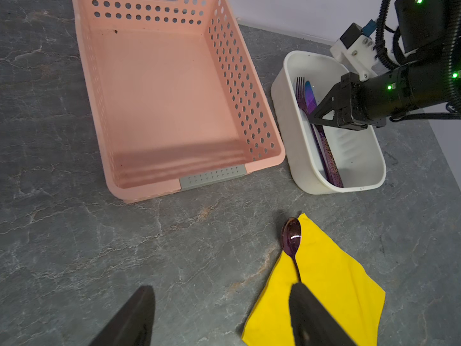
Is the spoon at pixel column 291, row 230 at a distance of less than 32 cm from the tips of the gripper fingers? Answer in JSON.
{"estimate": true}

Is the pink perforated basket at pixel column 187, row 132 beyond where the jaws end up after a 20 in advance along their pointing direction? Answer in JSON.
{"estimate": false}

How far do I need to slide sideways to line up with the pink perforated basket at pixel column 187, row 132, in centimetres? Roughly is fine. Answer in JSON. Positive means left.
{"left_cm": 4}

